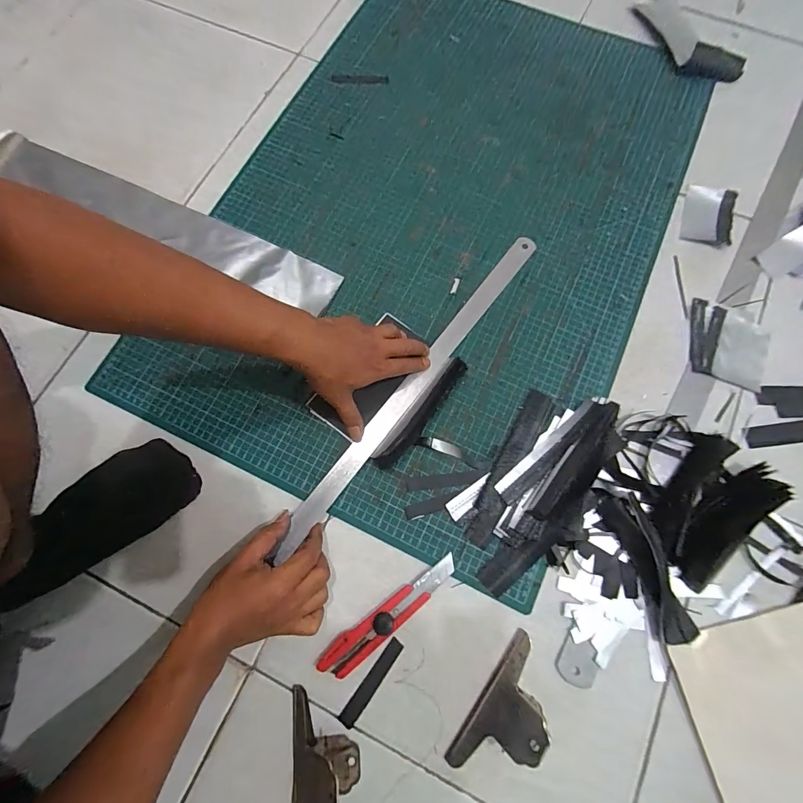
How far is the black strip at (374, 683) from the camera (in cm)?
38.8
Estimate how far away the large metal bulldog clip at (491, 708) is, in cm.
36.4
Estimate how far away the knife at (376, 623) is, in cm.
39.9
